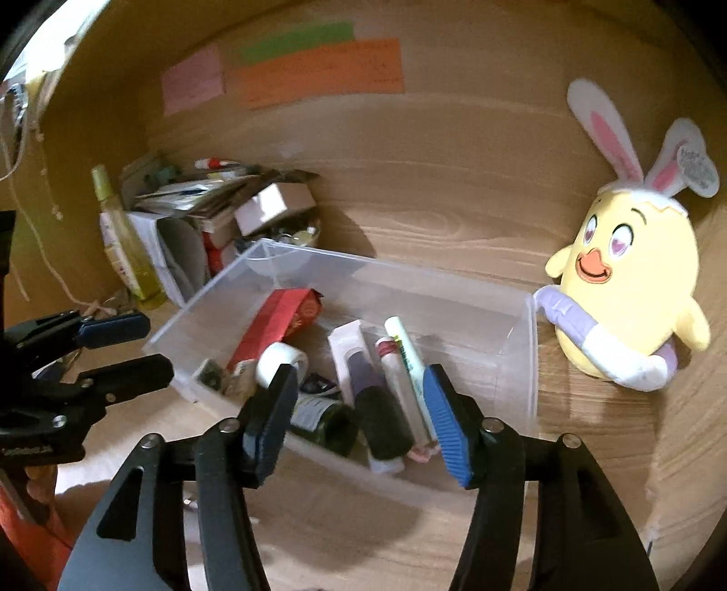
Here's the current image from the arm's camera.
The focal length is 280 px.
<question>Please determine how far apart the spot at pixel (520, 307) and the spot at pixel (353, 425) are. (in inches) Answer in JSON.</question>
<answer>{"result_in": 6}</answer>
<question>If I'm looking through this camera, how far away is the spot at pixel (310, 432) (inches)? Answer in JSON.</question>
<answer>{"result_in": 6}</answer>
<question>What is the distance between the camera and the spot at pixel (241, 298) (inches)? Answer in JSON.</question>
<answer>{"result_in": 10}</answer>
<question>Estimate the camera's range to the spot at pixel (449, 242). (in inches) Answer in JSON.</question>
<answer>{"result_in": 13}</answer>
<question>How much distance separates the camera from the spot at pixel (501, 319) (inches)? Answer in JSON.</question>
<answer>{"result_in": 8}</answer>
